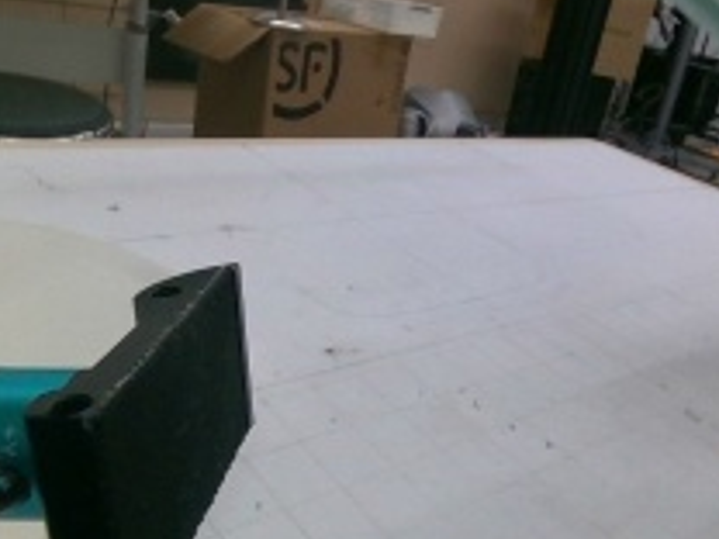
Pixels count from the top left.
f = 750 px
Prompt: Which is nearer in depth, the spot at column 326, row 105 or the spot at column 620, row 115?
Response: the spot at column 326, row 105

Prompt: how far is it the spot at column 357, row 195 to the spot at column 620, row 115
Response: 10.7 ft

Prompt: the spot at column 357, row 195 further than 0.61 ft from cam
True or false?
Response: true

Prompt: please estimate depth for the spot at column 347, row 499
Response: 0.7 ft

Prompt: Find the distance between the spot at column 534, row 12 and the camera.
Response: 10.8 ft

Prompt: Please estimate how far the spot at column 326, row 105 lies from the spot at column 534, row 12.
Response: 5.7 ft

